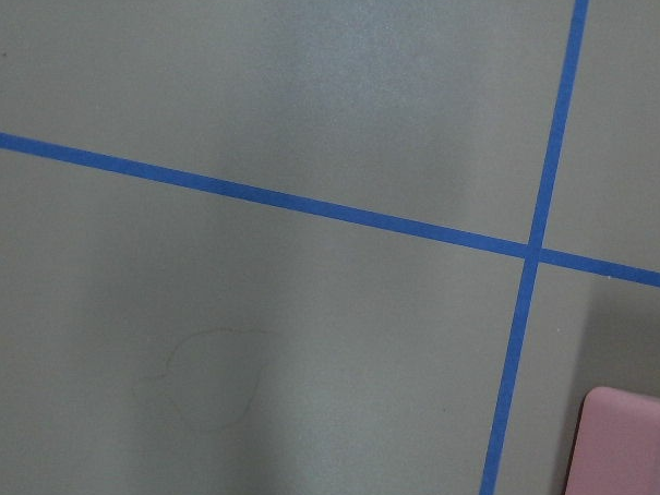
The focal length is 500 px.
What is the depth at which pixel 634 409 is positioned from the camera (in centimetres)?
29.0

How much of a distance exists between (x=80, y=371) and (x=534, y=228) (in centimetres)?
32.0

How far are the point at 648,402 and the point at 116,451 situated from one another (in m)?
0.330

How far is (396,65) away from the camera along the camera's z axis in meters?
0.347

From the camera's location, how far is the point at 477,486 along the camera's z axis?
34.2 centimetres

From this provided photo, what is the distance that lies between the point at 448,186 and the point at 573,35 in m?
0.140

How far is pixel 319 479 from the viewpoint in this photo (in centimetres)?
33.8

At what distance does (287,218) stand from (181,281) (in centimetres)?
8.2

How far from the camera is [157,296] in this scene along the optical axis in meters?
0.336

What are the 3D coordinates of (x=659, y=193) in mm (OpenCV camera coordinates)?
(231, -38, 352)

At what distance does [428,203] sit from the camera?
345 millimetres

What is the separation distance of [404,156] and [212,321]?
0.171m

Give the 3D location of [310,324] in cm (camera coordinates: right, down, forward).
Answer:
(-1.3, 5.2, 34.0)

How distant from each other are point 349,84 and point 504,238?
0.492 feet

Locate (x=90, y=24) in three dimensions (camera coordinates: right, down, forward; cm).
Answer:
(-16.1, -15.0, 33.8)

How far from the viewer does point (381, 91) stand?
1.134ft

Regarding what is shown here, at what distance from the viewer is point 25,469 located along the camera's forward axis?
329 millimetres

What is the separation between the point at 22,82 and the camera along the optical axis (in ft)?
1.100
